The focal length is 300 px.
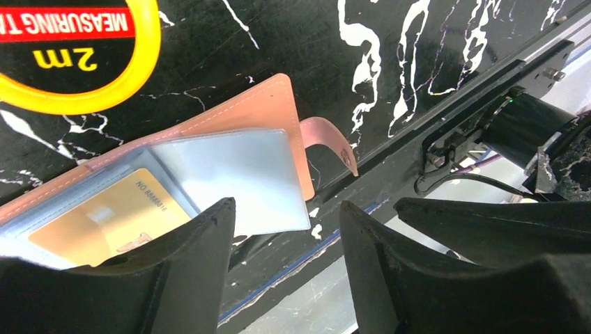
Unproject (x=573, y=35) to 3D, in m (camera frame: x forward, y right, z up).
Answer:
(0.310, 0.294, 0.140)

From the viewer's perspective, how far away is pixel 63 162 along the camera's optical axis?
12.6cm

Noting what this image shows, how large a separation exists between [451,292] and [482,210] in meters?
0.079

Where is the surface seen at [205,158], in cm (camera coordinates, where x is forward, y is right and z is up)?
(14.6, -4.1, 0.6)

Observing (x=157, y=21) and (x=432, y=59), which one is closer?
(x=157, y=21)

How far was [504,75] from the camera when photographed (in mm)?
288

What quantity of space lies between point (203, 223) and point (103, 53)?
0.207ft

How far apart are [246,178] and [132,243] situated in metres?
0.068

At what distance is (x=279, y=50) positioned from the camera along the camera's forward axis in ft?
0.479

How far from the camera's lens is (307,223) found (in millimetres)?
190

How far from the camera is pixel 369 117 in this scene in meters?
0.217

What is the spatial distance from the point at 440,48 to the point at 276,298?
0.288 meters

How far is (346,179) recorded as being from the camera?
10.33 inches

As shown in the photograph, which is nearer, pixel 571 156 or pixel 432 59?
pixel 432 59

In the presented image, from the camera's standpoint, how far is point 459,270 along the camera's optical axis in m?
0.063

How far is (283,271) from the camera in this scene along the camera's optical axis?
30.6 cm

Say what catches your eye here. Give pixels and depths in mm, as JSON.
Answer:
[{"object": "gold-yellow card", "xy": [105, 223], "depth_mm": 140}, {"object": "table", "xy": [313, 42], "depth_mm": 153}, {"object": "tape measure", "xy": [143, 62], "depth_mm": 99}, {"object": "card holder", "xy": [262, 108], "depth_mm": 151}]

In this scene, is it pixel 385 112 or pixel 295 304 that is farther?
pixel 295 304
